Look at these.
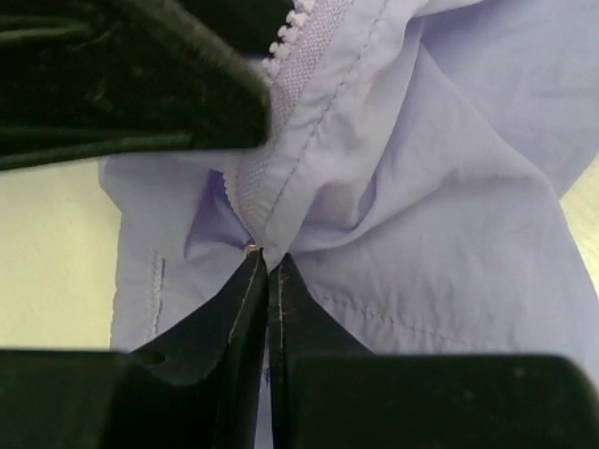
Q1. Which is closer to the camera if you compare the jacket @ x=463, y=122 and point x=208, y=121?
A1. point x=208, y=121

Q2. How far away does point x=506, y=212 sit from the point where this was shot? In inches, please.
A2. 6.7

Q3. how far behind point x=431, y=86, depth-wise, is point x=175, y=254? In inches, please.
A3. 1.2

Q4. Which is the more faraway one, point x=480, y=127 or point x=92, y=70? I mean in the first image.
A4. point x=480, y=127

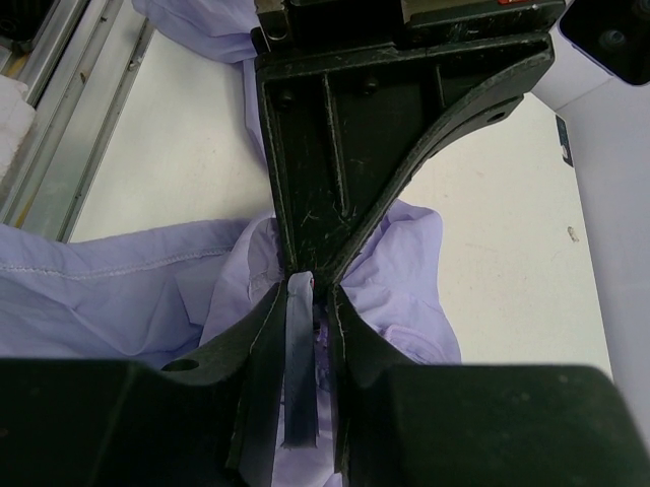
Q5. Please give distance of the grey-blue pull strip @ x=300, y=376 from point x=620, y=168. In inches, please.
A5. 29.8

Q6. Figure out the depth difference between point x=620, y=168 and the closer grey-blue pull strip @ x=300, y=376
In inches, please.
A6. 21.2

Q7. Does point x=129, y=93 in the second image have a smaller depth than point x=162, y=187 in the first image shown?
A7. no

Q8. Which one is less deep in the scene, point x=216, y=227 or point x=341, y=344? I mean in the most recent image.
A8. point x=341, y=344

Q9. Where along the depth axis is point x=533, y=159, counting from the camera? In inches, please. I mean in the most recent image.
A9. 25.3

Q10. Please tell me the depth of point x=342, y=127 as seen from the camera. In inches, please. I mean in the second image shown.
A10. 5.6

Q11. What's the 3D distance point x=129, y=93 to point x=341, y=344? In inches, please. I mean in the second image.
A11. 11.3

